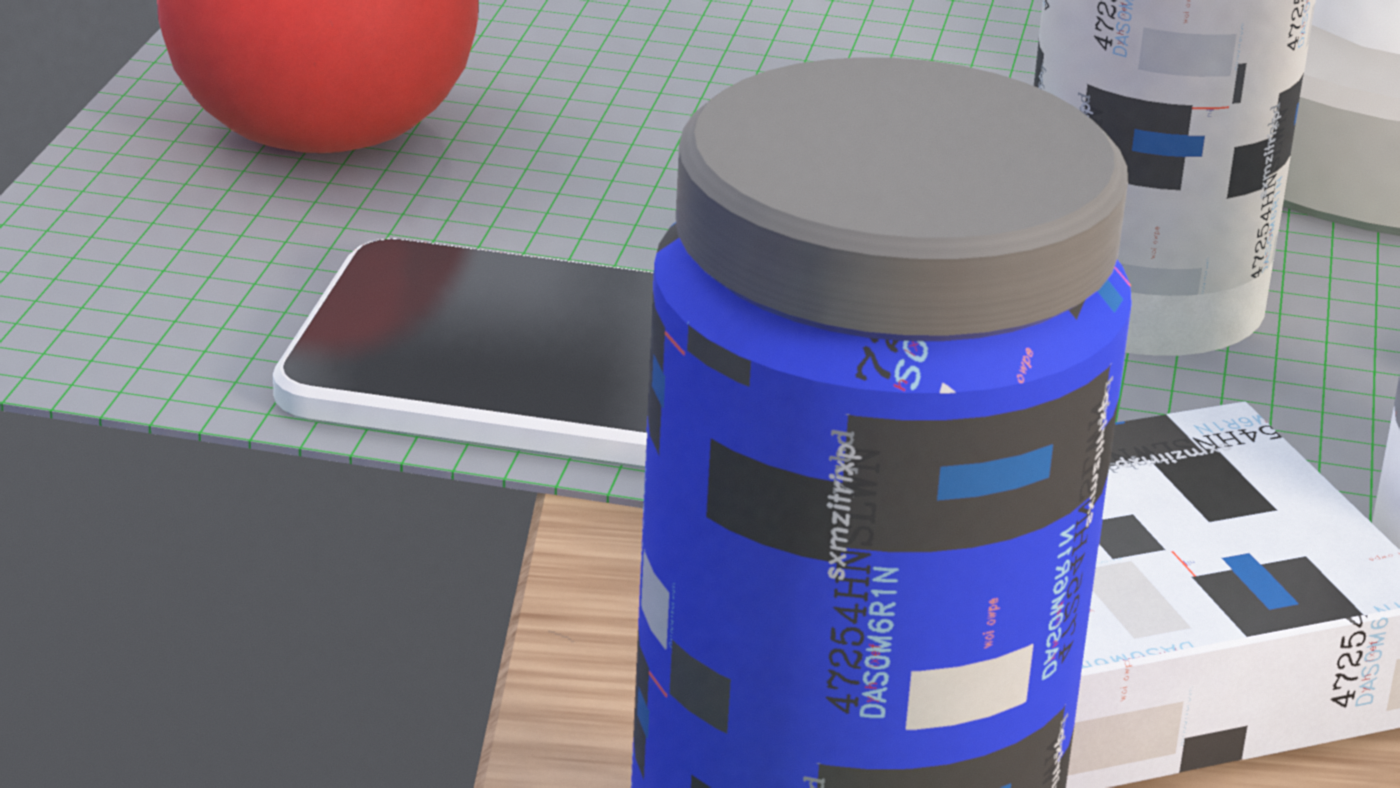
the jar at 877,432 vs the spot at pixel 1222,570 farther ... the spot at pixel 1222,570
lens-to-spot at pixel 162,4 distance ... 70.3 centimeters
the spot at pixel 1360,492 depth value ... 61.2 centimeters
the spot at pixel 227,124 distance to camera ... 71.1 centimeters
the spot at pixel 227,124 to the jar at 877,432 straight line ... 35.8 centimeters
the spot at pixel 42,435 depth from viewpoint ... 207.8 centimeters
